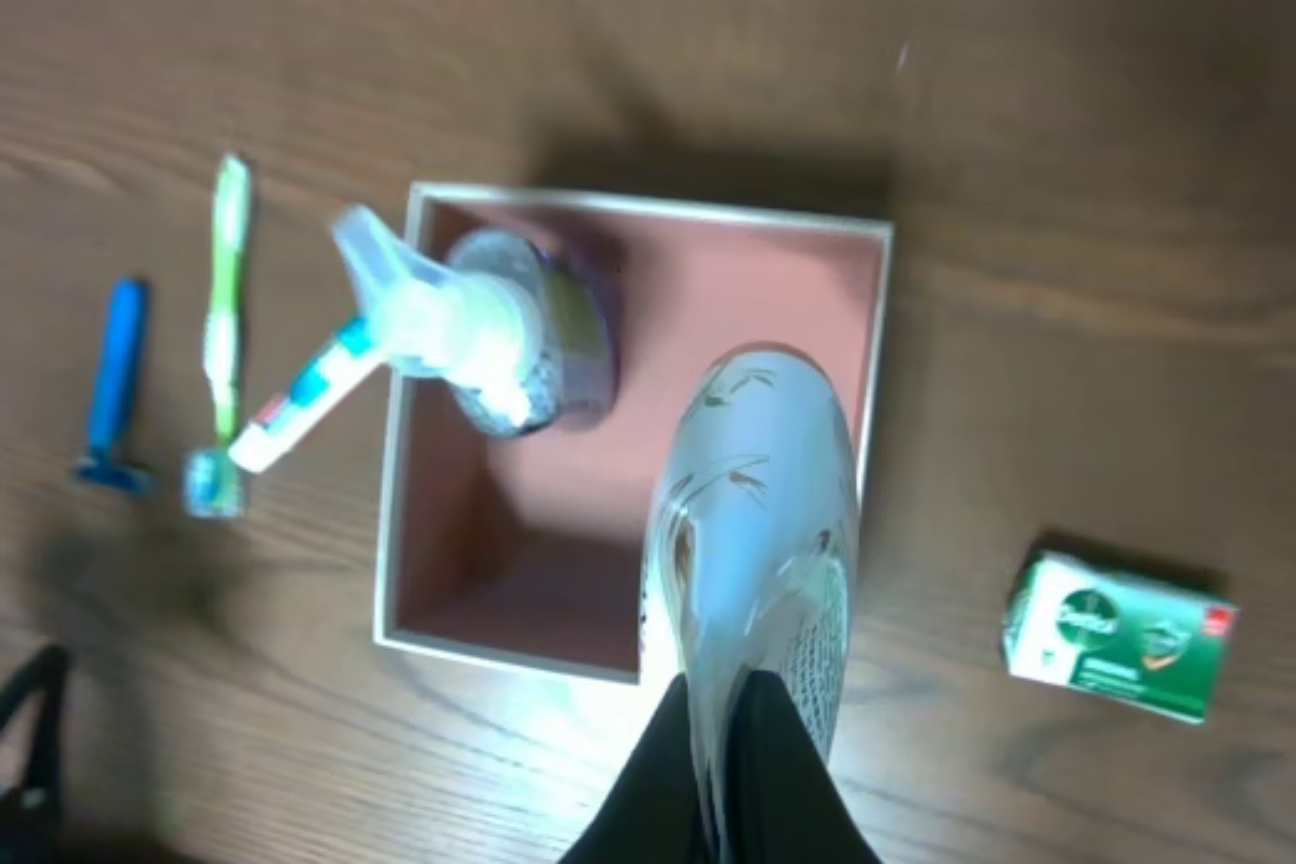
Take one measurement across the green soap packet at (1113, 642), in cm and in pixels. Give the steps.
Real span ≈ 5.6 cm
Edge pixels: (1099, 694), (1132, 574)
Apparent span = √((1132 - 1099)² + (694 - 574)²) = 124 px
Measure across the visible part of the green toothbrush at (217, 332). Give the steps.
Real span ≈ 19.3 cm
Edge pixels: (213, 517), (222, 162)
Apparent span = √((222 - 213)² + (517 - 162)²) = 355 px
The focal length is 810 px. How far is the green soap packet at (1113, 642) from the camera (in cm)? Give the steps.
Depth = focal length · real span / apparent span = 810 · 5.6 / 124 = 36.6 cm
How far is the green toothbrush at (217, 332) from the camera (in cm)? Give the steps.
Depth = focal length · real span / apparent span = 810 · 19.3 / 355 = 44.0 cm
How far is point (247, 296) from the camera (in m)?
0.434
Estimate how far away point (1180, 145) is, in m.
0.368
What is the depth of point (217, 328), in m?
0.433
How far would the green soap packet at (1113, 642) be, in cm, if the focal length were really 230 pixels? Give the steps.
Depth = focal length · real span / apparent span = 230 · 5.6 / 124 = 10.4 cm
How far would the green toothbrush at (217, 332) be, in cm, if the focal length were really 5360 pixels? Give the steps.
Depth = focal length · real span / apparent span = 5360 · 19.3 / 355 = 291.4 cm
